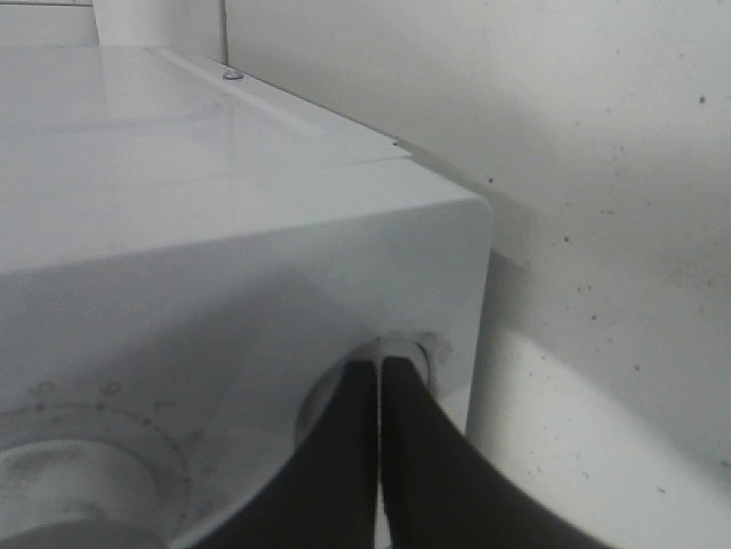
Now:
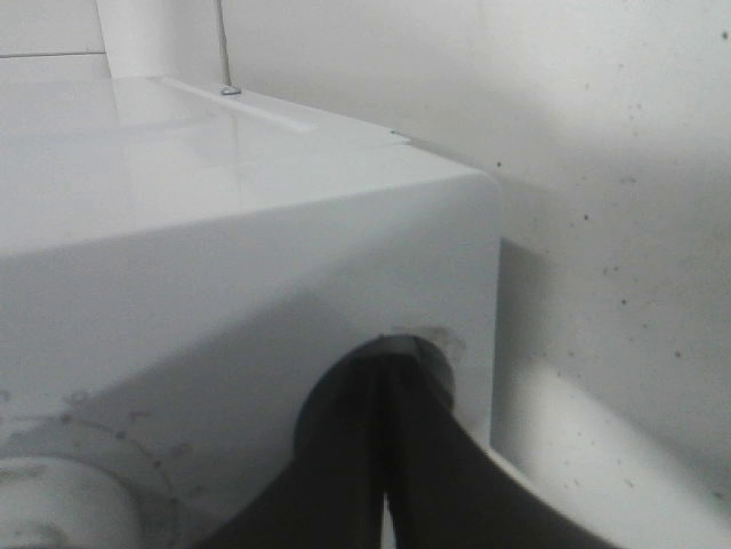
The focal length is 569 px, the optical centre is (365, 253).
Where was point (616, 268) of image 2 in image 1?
[589, 287]
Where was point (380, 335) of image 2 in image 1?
[377, 338]
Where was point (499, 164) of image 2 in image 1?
[491, 180]
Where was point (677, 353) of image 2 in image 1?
[636, 367]
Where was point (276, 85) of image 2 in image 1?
[275, 69]
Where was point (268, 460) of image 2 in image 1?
[272, 445]
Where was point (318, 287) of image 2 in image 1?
[326, 296]
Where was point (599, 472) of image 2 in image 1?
[560, 463]
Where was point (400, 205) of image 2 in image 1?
[403, 225]
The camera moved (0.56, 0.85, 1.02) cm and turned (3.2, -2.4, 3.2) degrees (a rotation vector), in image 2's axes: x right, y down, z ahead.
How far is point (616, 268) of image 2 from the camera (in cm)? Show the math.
Same point in image 1: (589, 287)
Lens distortion: small
Corrected for the turn = (589, 287) rotated by (-3.2, 2.4, -3.2) degrees = (621, 306)
Shift in y = 306 - 268 = 38 px
Pixels from centre = 306 - 253 = 53 px
Depth = (focal length · move down - pixels from centre · move ahead) / shift = (569 · 0.85 - 53 · 1.02) / 38 = (483.65 - 54.06) / 38 = 429.59 / 38 = 11.3 cm
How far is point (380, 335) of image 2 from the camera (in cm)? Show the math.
Same point in image 1: (377, 338)
Lens distortion: small
Corrected for the turn = (377, 338) rotated by (-3.2, 2.4, -3.2) degrees = (407, 369)
Shift in y = 369 - 335 = 34 px
Pixels from centre = 369 - 253 = 116 px
Depth = (focal length · move down - pixels from centre · move ahead) / shift = (569 · 0.85 - 116 · 1.02) / 34 = (483.65 - 118.32) / 34 = 365.33 / 34 = 10.7 cm
